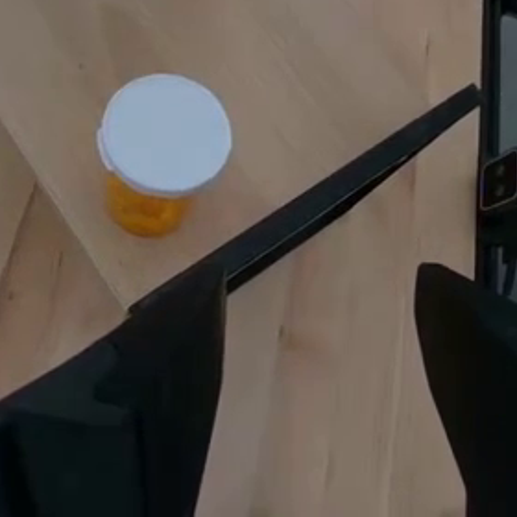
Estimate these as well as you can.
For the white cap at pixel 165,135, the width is 4.5 cm.
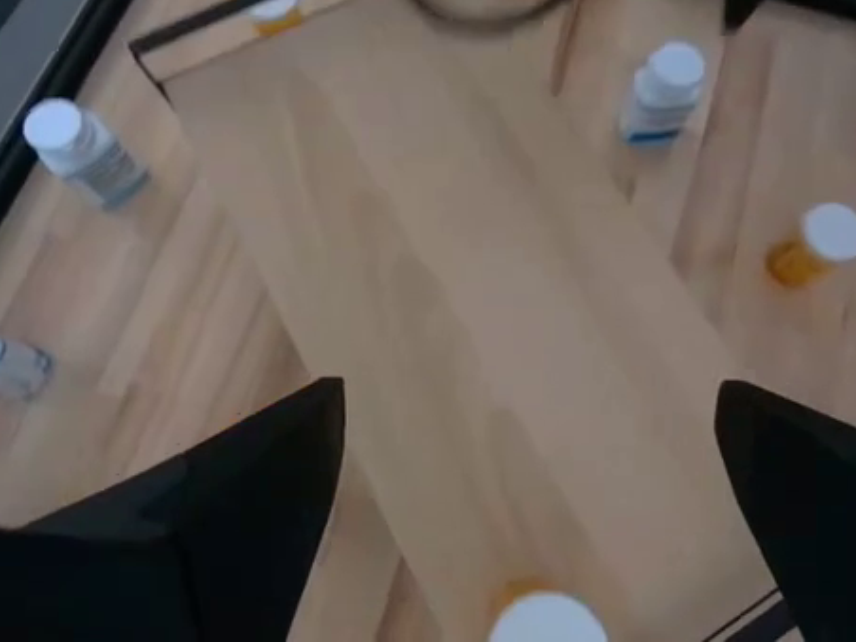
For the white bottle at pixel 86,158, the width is 4.8 cm.
